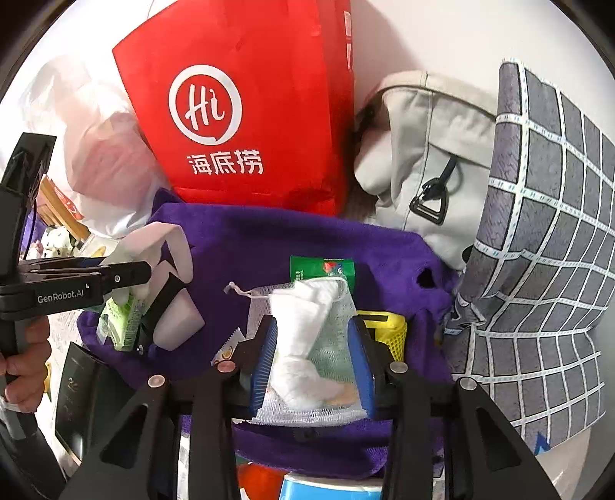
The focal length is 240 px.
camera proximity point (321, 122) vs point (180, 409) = point (180, 409)
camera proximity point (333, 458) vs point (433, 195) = point (333, 458)
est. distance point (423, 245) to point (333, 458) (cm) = 18.5
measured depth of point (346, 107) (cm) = 19.0
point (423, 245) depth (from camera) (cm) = 19.4
